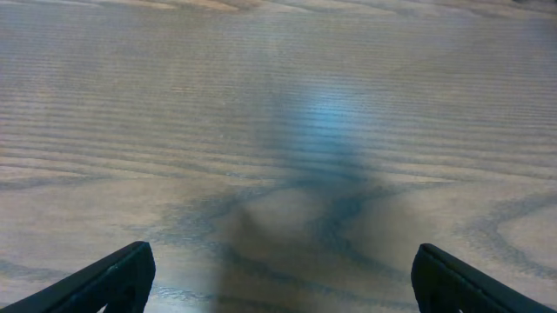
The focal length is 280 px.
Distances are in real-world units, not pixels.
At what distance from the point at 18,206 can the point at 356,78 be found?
271mm

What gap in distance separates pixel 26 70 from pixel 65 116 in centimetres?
6.7

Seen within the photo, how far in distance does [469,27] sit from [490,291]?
0.301 metres

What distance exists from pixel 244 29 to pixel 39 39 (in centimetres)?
18.8

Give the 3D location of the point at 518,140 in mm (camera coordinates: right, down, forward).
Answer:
(189, -13, 222)

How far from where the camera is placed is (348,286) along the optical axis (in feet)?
0.575

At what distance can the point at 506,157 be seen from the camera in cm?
21.6

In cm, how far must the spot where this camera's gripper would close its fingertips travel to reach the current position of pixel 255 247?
9.4

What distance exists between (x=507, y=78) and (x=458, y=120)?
7.3cm

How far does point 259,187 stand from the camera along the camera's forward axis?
0.202 m

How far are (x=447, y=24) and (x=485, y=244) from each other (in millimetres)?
212

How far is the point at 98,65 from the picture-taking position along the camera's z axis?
245 millimetres

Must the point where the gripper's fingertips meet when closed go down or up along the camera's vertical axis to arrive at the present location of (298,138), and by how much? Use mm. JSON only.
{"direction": "up", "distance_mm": 48}

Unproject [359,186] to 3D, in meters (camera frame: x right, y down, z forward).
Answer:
(0.056, 0.021, 0.203)

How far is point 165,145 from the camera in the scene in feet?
0.701

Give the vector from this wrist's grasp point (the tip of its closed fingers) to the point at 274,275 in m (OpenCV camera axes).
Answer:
(-0.003, 0.041, 0.082)

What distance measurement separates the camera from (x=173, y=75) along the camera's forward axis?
242 millimetres

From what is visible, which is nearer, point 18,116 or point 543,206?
point 543,206

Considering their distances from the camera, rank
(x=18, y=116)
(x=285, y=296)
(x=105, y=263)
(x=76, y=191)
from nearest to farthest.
(x=105, y=263) < (x=285, y=296) < (x=76, y=191) < (x=18, y=116)

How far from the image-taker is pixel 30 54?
249 millimetres

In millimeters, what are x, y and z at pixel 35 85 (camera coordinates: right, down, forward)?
(-206, -60, 235)

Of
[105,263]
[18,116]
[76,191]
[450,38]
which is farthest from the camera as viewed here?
[450,38]

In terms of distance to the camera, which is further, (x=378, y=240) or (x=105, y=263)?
(x=378, y=240)

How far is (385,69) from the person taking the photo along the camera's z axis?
250mm

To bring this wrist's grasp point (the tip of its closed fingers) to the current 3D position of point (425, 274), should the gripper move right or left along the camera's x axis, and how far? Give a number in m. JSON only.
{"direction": "right", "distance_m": 0.046}

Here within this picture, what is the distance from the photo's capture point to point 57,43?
0.255 meters
